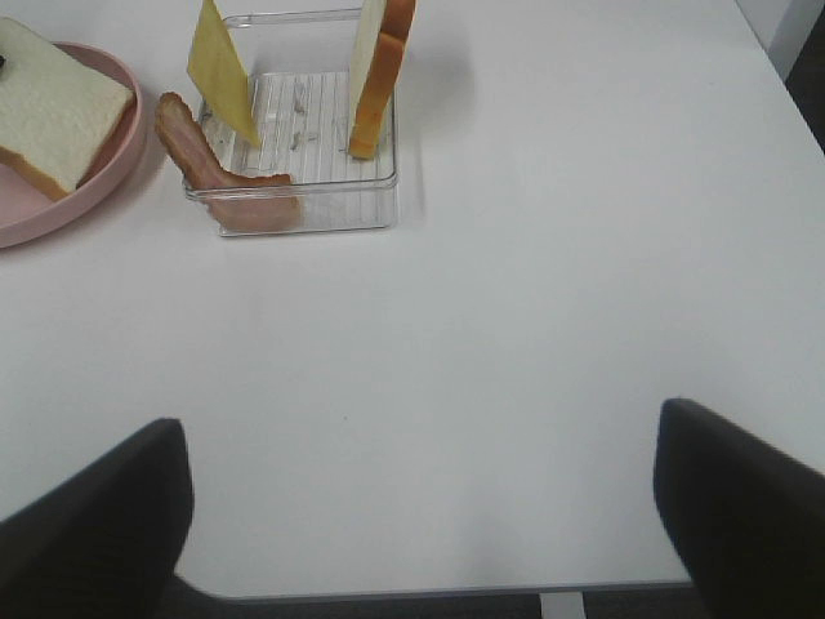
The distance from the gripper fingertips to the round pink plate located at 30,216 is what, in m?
0.390

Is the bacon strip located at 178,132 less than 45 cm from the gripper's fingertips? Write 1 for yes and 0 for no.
1

